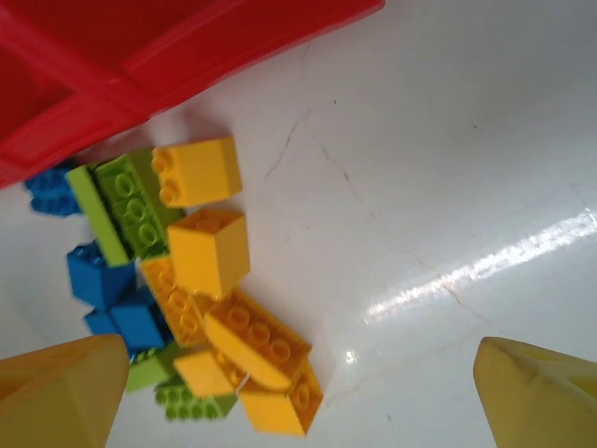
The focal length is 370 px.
If I drag the blue brick at pixel <100, 285> straight away from the yellow-orange lego at pixel <198, 173>, which way does it move in the image, right or left? Answer in JSON.
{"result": "left"}
To centre the yellow-orange lego at pixel <198, 173> in the next shot, should the wrist yaw left or right? Answer in JSON.
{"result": "left"}
Would a small rightward step of the gripper, as seen by the wrist camera, shrink its side-to-side gap to the blue brick at pixel <100, 285>? Answer in JSON.
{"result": "no"}
Someone sees this photo directly on a screen. Which half, right or left, should they look at to find the part of the red tray at pixel <90, 65>? Answer in JSON.
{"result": "left"}
